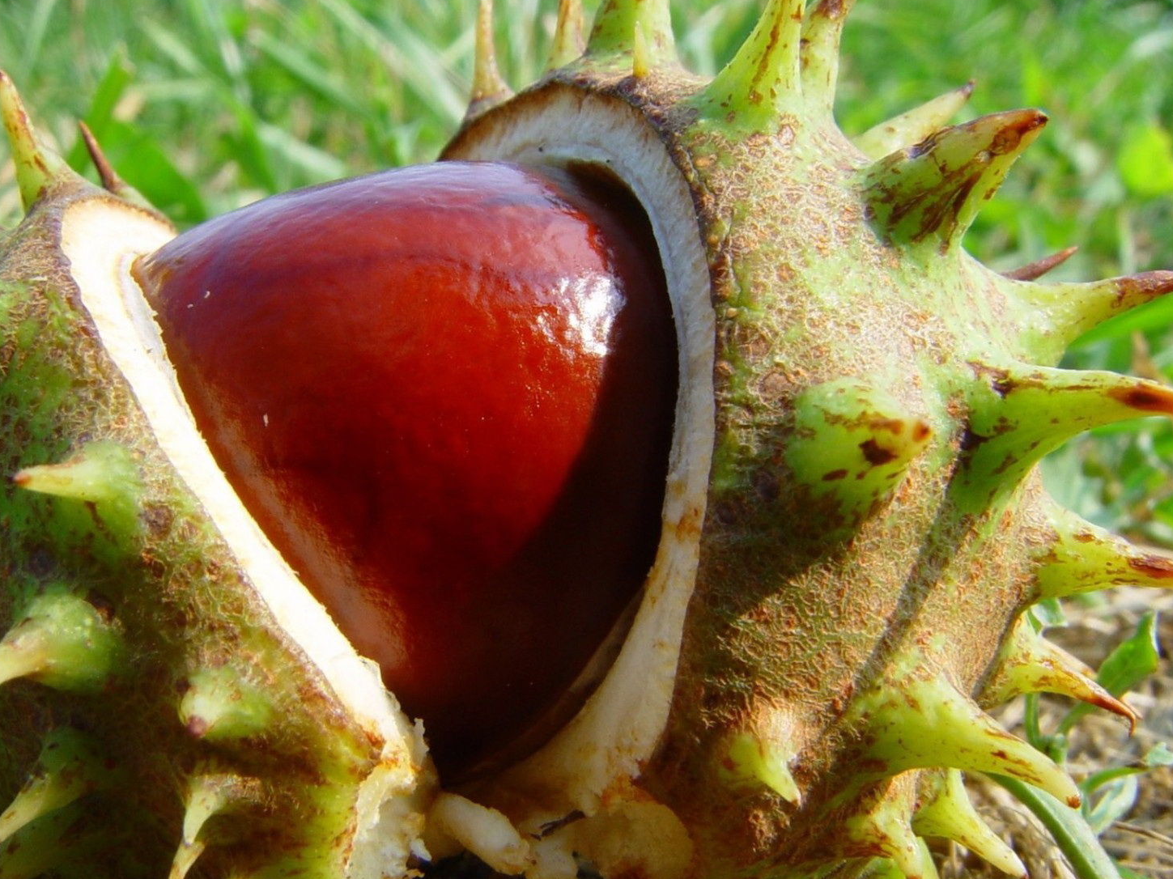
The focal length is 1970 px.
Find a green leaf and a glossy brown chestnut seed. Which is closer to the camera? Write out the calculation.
Green leaf: at (1123, 668), depth ≈ 13.7 cm
Glossy brown chestnut seed: at (440, 418), depth ≈ 11.1 cm
Compare the depths: 11.1 < 13.7
Closer: glossy brown chestnut seed
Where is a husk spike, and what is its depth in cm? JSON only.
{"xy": [1051, 414], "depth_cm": 10.6}
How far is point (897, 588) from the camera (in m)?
0.11
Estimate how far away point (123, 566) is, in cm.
10.6
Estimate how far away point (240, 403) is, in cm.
11.2
